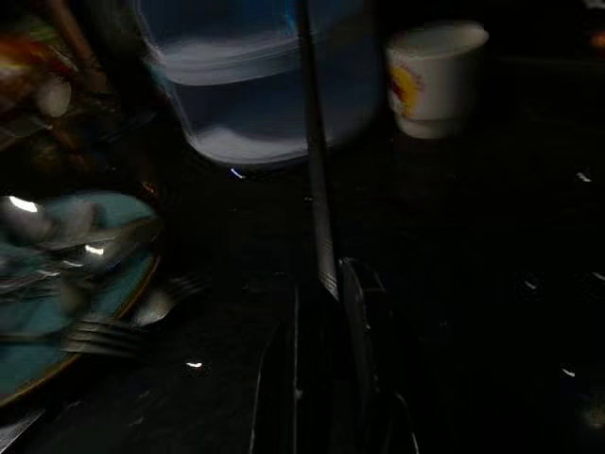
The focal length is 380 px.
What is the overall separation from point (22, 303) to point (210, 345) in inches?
5.68

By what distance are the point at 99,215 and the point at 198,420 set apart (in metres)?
0.21

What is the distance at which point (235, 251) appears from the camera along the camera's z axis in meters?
0.29

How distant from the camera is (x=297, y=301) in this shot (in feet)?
0.28

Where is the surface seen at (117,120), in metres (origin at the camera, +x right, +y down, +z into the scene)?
(-0.282, -0.149, 0.579)

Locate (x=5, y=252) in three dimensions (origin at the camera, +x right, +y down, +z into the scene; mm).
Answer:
(-243, 27, 310)

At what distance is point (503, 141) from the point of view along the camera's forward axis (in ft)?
1.10

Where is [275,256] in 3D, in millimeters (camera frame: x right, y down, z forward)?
(-21, 27, 279)

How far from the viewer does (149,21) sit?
1.244ft

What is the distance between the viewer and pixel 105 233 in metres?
0.28

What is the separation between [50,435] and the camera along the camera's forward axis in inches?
7.81

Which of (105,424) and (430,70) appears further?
(430,70)

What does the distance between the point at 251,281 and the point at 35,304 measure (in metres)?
0.15

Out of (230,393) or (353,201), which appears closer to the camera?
(230,393)

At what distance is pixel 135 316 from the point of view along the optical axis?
0.24m

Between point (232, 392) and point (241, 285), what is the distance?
0.08m

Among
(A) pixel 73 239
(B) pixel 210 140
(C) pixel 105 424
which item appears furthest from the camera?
(B) pixel 210 140

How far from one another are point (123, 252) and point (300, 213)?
13.8 cm

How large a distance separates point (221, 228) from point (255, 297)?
0.295 ft

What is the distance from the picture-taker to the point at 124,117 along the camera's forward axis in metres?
0.59

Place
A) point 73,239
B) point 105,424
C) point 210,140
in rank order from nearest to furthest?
1. point 105,424
2. point 73,239
3. point 210,140

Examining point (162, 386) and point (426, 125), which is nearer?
point (162, 386)

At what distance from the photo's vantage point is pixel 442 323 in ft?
0.69
